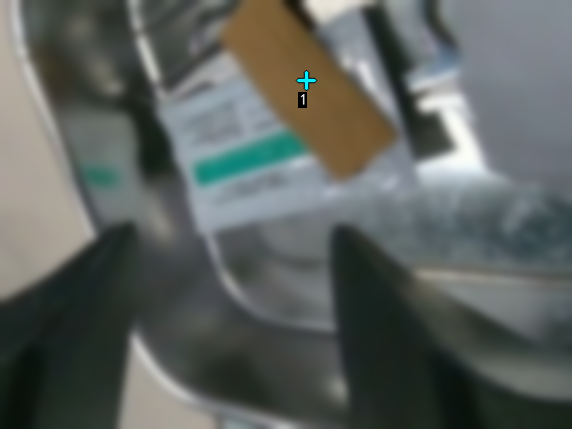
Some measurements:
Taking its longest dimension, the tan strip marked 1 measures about 59 mm.
